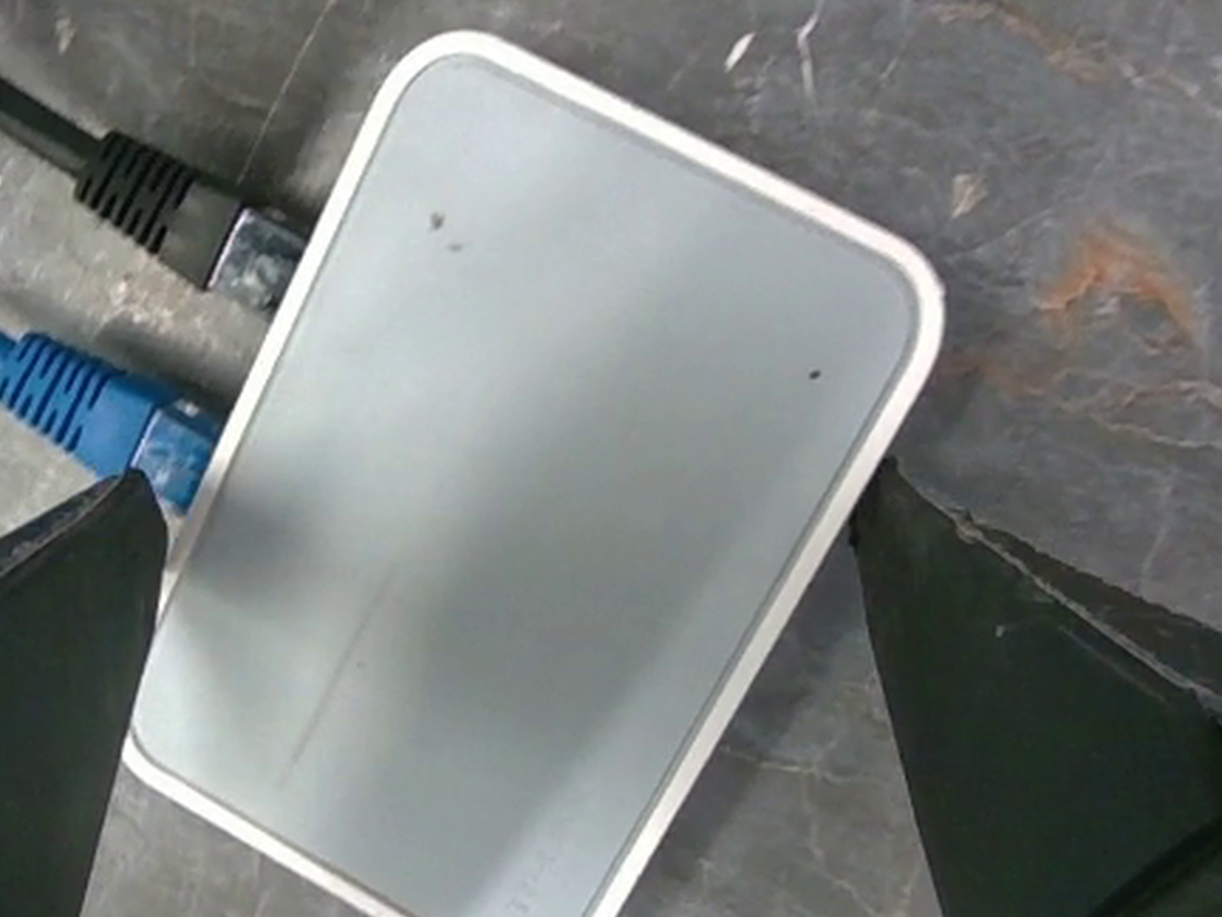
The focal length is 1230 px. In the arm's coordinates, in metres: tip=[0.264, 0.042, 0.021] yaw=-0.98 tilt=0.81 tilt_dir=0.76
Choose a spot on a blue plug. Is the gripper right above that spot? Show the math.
Blue plug: at (77, 394)
Spot straight below the gripper: (507, 498)
Error right in the picture ≈ -0.058 m
Error up in the picture ≈ 0.012 m
Picture right, in the arm's axes = (cos(yaw), sin(yaw)) = (cos(-0.98), sin(-0.98)) = (0.557, -0.830)
Picture up, in the arm's axes = (-sin(yaw), cos(yaw)) = (0.830, 0.557)
Move = error right * picture right + error up * picture up = -0.058 * (0.557, -0.830) + 0.012 * (0.830, 0.557) = (-0.022, 0.055) m
Target = tip + move = (0.264, 0.042) + (-0.022, 0.055) = (0.242, 0.097) m
Distance to move = sqrt((-0.022)^2 + 0.055^2) = 0.059 m
Lined up (within 0.02 m)? 0.059 >= 0.02, so no
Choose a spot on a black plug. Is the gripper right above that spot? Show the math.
Black plug: at (162, 202)
Spot straight below the gripper: (507, 498)
Error right in the picture ≈ -0.045 m
Error up in the picture ≈ 0.036 m
Picture right, in the arm's axes = (cos(yaw), sin(yaw)) = (cos(-0.98), sin(-0.98)) = (0.557, -0.830)
Picture up, in the arm's axes = (-sin(yaw), cos(yaw)) = (0.830, 0.557)
Move = error right * picture right + error up * picture up = -0.045 * (0.557, -0.830) + 0.036 * (0.830, 0.557) = (0.005, 0.057) m
Target = tip + move = (0.264, 0.042) + (0.005, 0.057) = (0.269, 0.099) m
Distance to move = sqrt(0.005^2 + 0.057^2) = 0.057 m
Lined up (within 0.02 m)? 0.057 >= 0.02, so no
